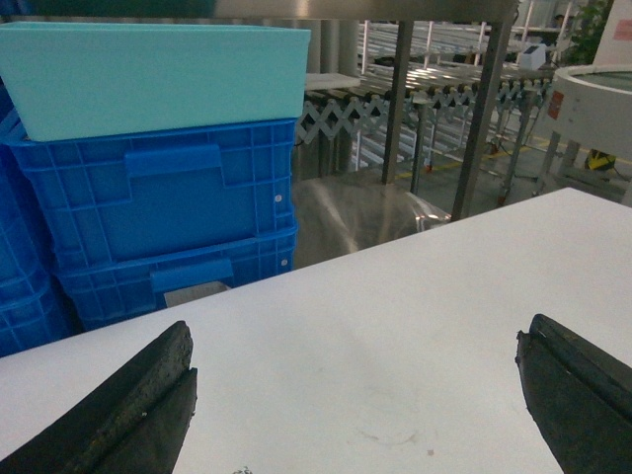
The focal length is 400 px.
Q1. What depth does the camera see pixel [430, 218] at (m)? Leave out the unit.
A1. 1.368

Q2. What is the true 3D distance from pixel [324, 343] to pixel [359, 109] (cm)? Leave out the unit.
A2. 139.8

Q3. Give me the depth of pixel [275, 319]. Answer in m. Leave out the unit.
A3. 0.493

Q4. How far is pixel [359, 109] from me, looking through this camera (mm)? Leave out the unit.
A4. 1670

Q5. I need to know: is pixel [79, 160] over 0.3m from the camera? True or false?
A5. True.

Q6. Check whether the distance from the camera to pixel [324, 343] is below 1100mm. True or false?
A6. True.

